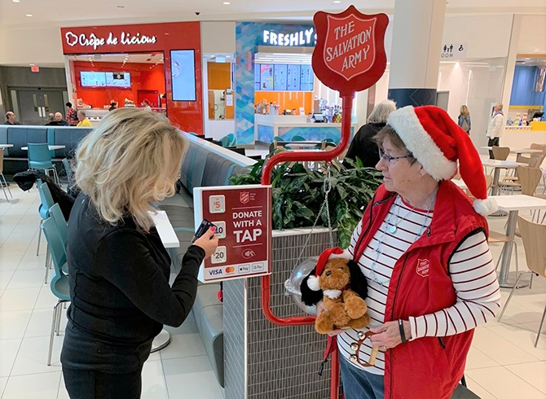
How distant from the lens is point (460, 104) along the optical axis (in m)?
12.7

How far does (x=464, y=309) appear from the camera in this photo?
1229 millimetres

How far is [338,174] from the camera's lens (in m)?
2.26

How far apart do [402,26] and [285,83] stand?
9672 mm

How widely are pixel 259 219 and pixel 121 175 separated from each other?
60 centimetres

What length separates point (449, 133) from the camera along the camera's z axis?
50.4 inches

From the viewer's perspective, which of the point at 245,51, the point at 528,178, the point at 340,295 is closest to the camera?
the point at 340,295

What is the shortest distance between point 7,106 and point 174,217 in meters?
14.1

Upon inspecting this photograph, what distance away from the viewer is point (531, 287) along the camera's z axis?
14.0ft

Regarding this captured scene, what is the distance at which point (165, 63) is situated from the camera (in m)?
12.6

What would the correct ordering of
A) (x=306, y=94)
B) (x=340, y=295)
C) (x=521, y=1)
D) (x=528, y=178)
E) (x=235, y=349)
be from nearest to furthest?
(x=340, y=295), (x=235, y=349), (x=528, y=178), (x=521, y=1), (x=306, y=94)

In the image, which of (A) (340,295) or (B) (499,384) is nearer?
(A) (340,295)

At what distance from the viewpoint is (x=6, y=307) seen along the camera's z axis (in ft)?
11.8

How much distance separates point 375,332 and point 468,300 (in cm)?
30

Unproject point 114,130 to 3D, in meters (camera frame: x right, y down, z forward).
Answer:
(-0.48, -0.21, 1.23)

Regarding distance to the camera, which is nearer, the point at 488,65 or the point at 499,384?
the point at 499,384

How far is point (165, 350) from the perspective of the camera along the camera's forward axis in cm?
305

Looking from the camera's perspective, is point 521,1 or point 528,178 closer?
point 528,178

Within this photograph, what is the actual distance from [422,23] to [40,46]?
13.1 metres

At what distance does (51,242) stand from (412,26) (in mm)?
4269

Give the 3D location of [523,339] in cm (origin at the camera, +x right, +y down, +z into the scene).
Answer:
(204, 114, 331)

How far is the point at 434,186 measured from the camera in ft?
4.34

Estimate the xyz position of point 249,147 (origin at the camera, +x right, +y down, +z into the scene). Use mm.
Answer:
(-746, -1662, 13078)
